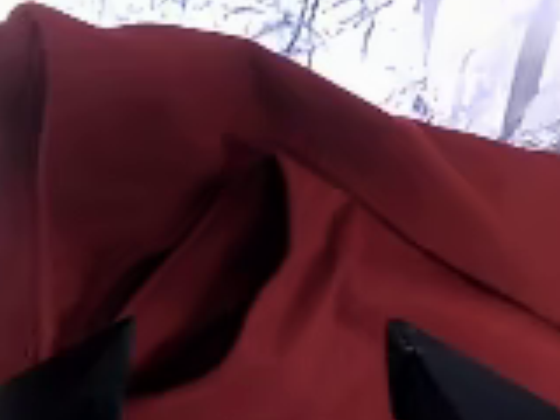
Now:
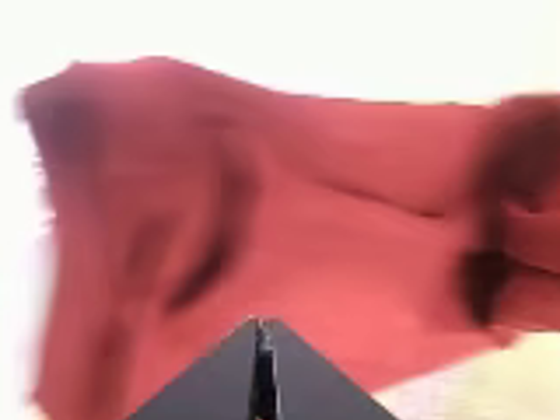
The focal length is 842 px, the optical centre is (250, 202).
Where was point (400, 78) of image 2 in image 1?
out of view
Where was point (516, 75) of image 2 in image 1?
out of view
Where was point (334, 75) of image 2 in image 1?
out of view
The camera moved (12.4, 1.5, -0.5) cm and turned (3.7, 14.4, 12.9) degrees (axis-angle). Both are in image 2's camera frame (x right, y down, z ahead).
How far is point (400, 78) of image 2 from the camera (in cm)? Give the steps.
In image 1: out of view, so can't triangulate
Depth ≈ 49.6 cm
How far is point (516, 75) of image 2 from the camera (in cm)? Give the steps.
In image 1: out of view, so can't triangulate
Depth ≈ 56.3 cm
